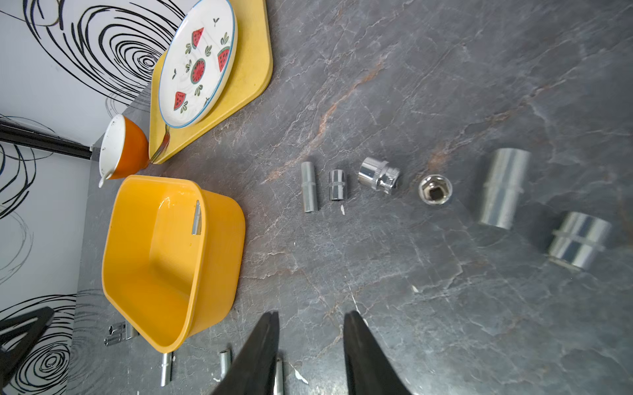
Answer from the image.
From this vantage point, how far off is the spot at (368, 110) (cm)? 20.7 cm
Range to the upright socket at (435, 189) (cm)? 14.7 cm
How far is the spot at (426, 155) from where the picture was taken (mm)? 175 mm
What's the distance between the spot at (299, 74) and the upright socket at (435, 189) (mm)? 196 mm
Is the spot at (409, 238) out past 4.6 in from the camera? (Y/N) Y
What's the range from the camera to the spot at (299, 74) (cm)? 25.9 cm
